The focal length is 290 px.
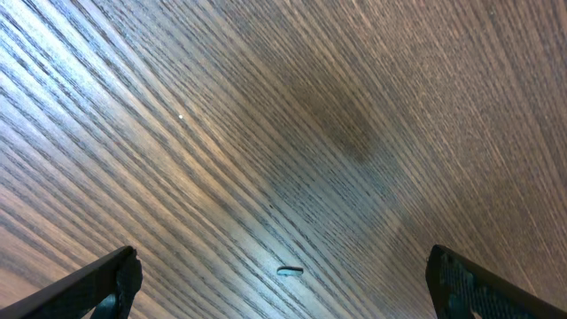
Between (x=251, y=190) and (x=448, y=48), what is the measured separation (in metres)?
0.091

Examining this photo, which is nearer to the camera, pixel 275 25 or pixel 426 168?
pixel 275 25

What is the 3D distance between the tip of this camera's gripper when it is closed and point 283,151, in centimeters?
4.2

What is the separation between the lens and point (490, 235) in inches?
5.47

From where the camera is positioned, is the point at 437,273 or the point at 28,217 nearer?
the point at 437,273

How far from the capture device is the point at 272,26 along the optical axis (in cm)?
9.4

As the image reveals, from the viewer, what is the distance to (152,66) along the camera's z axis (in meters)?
0.098

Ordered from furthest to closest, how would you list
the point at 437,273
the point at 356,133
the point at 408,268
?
the point at 408,268
the point at 356,133
the point at 437,273

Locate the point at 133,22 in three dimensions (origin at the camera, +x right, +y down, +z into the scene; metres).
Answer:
(-0.049, -0.044, 0.092)

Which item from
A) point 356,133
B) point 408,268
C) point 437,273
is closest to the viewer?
point 437,273

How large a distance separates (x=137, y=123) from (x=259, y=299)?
0.105 metres

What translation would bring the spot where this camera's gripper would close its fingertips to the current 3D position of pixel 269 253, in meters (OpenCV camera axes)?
(-0.006, 0.011, 0.042)

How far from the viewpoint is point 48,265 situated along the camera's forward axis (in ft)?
0.439

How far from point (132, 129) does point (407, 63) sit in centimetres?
10.3

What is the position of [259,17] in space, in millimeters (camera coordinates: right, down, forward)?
(-8, -47, 93)

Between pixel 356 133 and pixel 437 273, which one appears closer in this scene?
pixel 437 273

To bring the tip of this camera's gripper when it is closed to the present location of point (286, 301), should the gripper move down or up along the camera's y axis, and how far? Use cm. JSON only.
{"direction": "down", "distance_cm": 4.1}

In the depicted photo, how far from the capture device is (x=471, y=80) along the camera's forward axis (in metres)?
0.106

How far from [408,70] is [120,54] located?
0.100m

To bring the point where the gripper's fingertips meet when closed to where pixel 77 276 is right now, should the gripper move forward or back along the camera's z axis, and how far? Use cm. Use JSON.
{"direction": "back", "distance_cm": 2.3}

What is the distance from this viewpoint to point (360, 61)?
10.1 centimetres

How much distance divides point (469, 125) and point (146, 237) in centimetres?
14.5

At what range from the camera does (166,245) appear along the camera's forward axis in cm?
13.2

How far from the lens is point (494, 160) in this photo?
0.121 meters

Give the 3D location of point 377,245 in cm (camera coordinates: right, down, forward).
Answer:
(4.5, 4.1, 13.8)

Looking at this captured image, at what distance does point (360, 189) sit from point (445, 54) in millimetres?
60

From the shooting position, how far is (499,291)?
0.213ft
